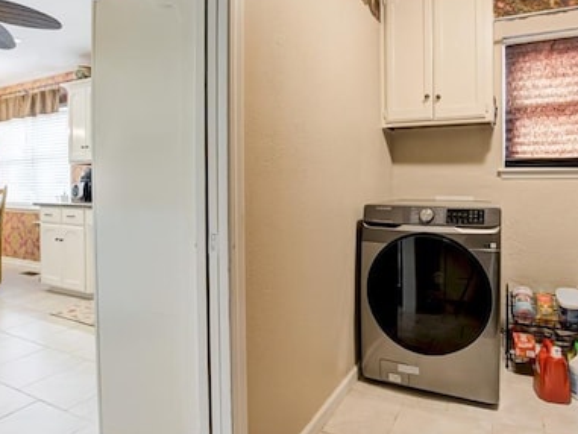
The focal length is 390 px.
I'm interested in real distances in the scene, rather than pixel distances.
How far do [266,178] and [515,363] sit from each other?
71.8 inches

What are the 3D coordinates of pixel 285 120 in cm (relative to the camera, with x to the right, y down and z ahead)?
(0, -35, 137)

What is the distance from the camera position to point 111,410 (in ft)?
5.19

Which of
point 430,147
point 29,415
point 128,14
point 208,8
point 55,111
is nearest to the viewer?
point 208,8

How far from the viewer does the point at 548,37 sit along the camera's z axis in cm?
214

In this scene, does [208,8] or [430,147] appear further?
[430,147]

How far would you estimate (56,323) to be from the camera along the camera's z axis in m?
3.20

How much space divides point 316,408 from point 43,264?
360 centimetres

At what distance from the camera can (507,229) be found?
7.75ft

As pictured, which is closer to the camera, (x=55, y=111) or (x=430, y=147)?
(x=430, y=147)

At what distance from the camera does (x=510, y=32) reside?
88.2 inches

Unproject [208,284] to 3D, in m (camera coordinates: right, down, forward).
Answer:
(-0.23, 0.20, 1.20)

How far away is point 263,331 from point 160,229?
0.49 m

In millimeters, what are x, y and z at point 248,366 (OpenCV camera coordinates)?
(-118, 458, 1254)

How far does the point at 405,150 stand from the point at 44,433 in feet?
7.97

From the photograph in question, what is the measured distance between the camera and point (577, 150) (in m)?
2.15

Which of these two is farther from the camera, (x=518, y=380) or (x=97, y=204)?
(x=518, y=380)

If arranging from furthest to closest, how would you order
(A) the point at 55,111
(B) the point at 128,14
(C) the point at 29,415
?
(A) the point at 55,111
(C) the point at 29,415
(B) the point at 128,14

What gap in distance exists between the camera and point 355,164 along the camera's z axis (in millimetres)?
2014

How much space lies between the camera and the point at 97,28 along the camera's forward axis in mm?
1452

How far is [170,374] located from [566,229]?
227 cm

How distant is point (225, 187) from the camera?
3.74ft

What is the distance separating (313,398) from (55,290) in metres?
3.46
